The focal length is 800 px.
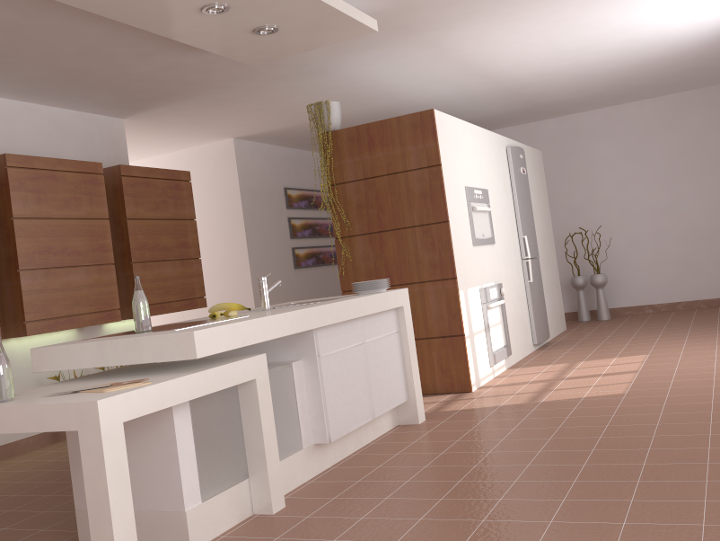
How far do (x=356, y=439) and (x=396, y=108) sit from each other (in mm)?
4465

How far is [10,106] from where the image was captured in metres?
5.64

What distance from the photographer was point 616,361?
20.2 feet

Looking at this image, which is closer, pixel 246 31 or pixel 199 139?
pixel 246 31

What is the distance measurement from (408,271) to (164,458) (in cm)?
307

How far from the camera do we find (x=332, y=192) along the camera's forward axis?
595cm

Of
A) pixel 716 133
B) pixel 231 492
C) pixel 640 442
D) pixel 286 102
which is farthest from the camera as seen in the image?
pixel 716 133

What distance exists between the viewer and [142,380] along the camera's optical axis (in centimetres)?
277

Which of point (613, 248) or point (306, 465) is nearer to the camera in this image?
point (306, 465)

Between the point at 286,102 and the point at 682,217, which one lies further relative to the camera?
the point at 682,217

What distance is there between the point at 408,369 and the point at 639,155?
19.6 ft

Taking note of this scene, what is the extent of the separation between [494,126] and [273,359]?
6.73 meters

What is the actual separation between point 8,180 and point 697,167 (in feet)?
24.5

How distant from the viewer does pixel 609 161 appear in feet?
31.6

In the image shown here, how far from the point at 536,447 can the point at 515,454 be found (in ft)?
0.48

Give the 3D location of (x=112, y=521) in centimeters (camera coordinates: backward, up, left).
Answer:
(-243, -77, 76)

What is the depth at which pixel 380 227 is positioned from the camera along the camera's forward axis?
19.0ft

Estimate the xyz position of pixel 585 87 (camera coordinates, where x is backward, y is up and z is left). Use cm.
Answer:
(-821, 188, -231)

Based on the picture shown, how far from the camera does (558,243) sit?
9.94 m

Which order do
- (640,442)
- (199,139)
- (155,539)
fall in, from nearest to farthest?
(155,539)
(640,442)
(199,139)

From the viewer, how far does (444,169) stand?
5657mm

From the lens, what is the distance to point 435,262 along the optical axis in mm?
5643

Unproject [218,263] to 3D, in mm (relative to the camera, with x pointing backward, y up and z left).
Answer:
(-8452, 72, 1510)
